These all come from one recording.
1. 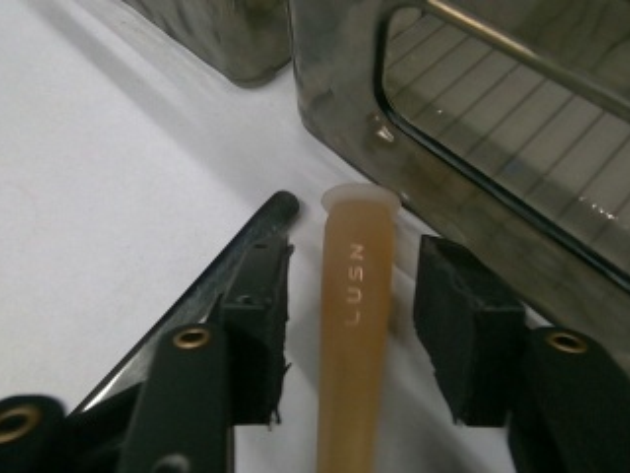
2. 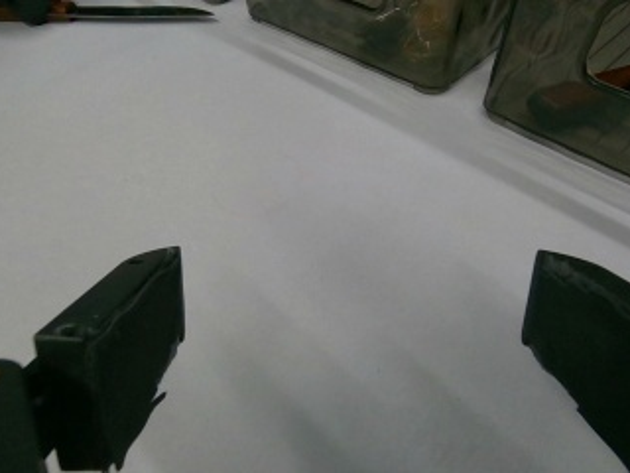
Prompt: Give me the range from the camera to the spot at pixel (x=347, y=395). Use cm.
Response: 12.4 cm.

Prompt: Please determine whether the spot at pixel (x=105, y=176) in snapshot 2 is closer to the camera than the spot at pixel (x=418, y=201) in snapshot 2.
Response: No.

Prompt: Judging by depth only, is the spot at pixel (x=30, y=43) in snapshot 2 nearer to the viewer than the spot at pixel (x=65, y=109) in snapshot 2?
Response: No.

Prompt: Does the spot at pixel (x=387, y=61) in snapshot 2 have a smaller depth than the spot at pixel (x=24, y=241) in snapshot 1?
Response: No.

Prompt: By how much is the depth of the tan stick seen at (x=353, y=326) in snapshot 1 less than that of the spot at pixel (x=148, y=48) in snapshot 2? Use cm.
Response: 18.3 cm.

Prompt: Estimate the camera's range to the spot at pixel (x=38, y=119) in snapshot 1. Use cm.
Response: 15.2 cm.

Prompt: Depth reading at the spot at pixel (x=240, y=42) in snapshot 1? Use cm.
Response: 13.5 cm.

